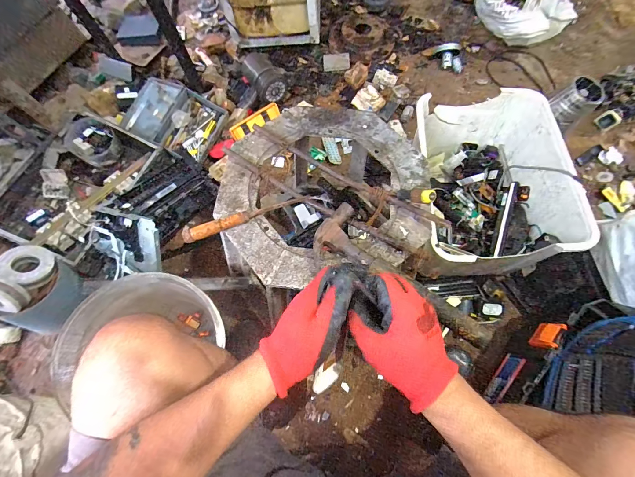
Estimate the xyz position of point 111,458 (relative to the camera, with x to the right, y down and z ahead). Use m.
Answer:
(-0.178, 0.190, 0.260)

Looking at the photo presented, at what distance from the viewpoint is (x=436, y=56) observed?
1092 millimetres

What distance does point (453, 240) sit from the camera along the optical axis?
787mm

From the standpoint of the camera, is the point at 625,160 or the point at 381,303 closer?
the point at 381,303

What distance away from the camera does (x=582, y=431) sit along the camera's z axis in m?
0.321

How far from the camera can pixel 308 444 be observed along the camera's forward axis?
722 mm

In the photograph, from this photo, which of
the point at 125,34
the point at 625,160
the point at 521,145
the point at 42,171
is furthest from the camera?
the point at 125,34

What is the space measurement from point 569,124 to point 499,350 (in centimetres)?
66.2

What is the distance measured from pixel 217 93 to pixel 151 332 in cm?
92.9

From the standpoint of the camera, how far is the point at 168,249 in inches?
34.96

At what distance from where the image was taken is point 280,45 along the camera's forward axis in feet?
3.468

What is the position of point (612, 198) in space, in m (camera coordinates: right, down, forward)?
(0.864, -0.118, 0.880)

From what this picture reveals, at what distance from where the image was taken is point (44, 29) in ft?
3.256

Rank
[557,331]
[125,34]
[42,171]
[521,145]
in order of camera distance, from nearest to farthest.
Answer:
[557,331] → [521,145] → [42,171] → [125,34]

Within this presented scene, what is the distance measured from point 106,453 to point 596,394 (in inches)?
32.72

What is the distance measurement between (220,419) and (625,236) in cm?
78.6

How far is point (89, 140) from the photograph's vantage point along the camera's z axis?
89.5 centimetres

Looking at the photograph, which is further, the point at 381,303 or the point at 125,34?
the point at 125,34

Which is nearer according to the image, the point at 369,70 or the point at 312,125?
the point at 312,125

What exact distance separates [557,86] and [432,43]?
1.474 feet

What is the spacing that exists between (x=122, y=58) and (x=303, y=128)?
93.5 cm

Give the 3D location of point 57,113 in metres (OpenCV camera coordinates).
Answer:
(-0.877, -0.422, 1.011)

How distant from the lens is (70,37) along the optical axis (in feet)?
3.449
